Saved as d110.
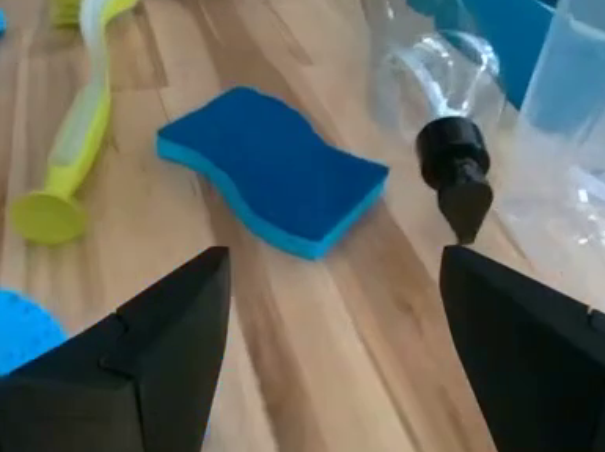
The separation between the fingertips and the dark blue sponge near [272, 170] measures 146 millimeters.
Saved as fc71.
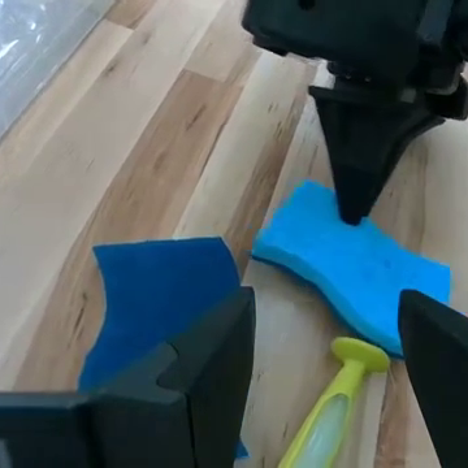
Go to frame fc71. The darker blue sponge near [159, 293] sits 127 millimeters from the gripper's fingertips.
